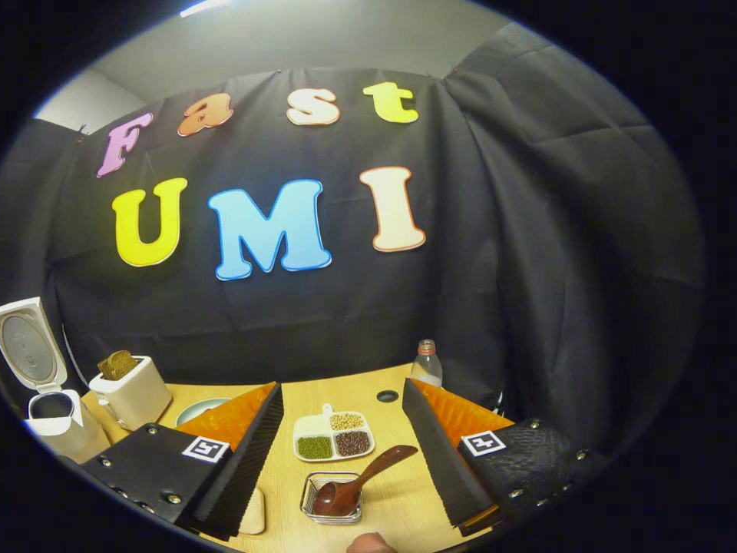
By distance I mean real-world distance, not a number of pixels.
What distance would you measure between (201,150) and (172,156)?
0.12 metres

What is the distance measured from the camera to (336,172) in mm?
697

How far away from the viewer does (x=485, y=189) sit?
0.71m

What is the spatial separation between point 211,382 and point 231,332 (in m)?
0.23

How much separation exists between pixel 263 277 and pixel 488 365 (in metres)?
0.74

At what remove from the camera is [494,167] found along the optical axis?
0.68 metres

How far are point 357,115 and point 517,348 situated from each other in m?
1.01

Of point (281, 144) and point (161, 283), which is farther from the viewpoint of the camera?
point (281, 144)

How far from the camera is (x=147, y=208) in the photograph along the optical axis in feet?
1.73

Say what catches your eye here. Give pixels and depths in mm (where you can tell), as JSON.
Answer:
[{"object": "clear bottle", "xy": [426, 363]}, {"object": "rice cooker", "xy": [56, 422]}, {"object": "wire chopstick holder", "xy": [336, 518]}, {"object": "divided dish", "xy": [331, 438], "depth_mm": 369}, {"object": "wooden table", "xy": [398, 499]}, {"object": "white toaster", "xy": [133, 392]}]

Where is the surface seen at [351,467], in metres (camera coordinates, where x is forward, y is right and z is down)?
(0.298, -0.013, 0.367)

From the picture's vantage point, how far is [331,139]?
69.4cm

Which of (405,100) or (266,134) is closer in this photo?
(266,134)

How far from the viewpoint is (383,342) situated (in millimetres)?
734

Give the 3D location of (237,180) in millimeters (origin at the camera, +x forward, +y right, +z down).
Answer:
(619, -386, -334)

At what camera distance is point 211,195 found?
23.50 inches

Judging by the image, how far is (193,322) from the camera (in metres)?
0.59
